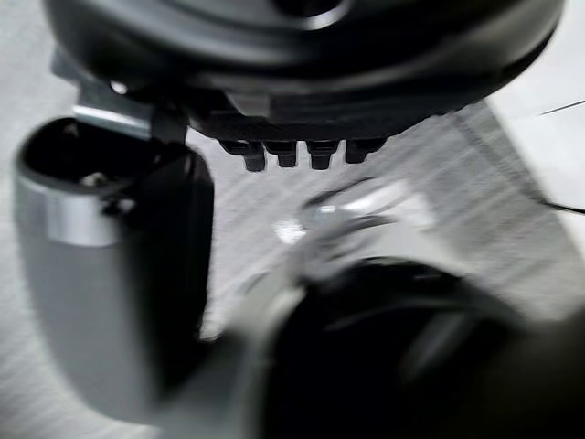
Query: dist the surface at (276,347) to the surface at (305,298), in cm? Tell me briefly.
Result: roughly 2.3cm
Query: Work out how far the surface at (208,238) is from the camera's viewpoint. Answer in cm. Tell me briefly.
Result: Its depth is about 7.3cm.
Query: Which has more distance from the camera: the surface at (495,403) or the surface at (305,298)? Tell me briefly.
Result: I think the surface at (305,298).
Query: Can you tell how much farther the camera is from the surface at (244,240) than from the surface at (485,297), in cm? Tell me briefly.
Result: It's 60.8cm deeper.
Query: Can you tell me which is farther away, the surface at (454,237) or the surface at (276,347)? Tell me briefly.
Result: I'd go with the surface at (454,237).
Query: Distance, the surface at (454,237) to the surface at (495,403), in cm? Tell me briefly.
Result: Roughly 69.2cm.
